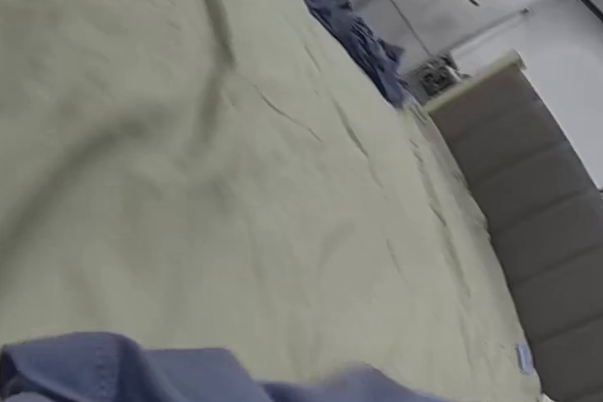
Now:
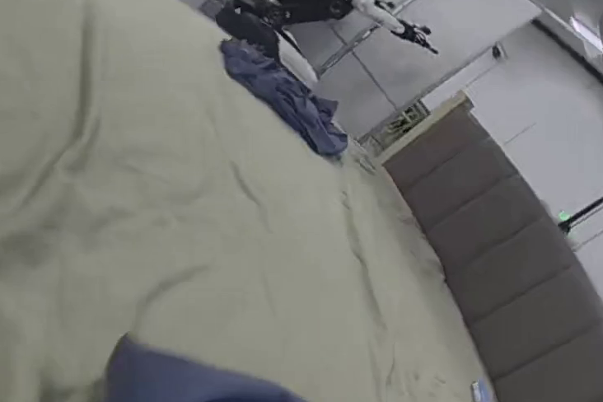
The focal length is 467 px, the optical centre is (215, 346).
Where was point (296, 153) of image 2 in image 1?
[374, 99]
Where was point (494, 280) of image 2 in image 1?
[538, 245]
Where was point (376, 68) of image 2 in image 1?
[411, 13]
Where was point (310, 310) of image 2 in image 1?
[421, 271]
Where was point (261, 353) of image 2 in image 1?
[401, 320]
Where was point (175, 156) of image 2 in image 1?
[300, 95]
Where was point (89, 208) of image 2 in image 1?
[254, 148]
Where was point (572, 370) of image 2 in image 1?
out of view
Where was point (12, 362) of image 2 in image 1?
[235, 343]
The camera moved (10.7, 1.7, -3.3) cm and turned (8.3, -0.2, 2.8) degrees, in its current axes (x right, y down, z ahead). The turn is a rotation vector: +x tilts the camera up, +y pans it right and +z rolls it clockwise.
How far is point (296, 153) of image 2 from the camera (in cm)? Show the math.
Match in image 1: (374, 99)
Lens distortion: too large to triangulate
Depth ≈ 75.2 cm
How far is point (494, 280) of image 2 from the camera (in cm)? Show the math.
Match in image 1: (538, 245)
Lens distortion: too large to triangulate
Depth ≈ 107.6 cm
